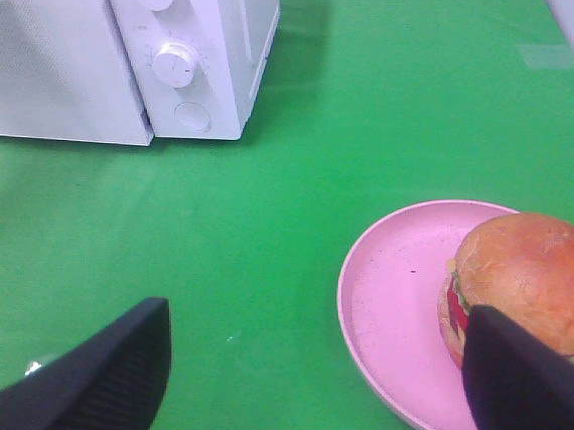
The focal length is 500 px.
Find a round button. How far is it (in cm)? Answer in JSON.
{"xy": [193, 117], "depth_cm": 50.6}
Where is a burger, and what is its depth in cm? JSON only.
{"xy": [531, 266], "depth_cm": 30.2}
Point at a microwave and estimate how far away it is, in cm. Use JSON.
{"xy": [124, 62], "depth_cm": 46.3}
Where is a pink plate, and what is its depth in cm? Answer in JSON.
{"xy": [395, 271], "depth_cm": 42.0}
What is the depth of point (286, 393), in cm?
35.6
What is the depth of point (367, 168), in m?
0.511
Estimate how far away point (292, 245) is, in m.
0.447
